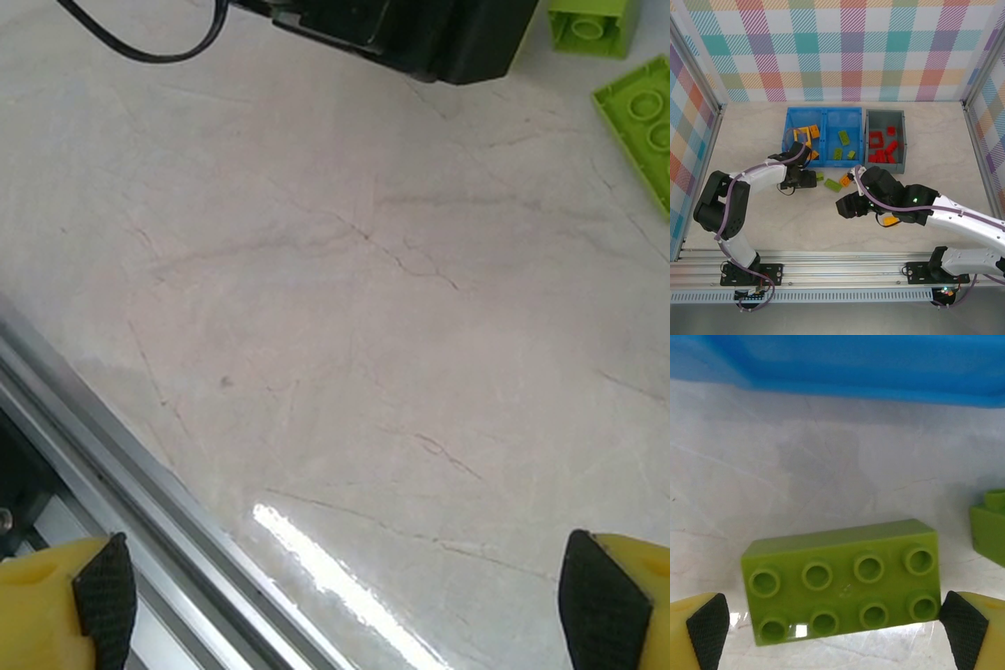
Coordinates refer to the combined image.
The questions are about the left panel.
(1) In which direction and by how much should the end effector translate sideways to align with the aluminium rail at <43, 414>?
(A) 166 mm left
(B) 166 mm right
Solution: A
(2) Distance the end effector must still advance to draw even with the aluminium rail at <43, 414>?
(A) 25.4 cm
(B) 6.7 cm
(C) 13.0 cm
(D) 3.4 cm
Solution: A
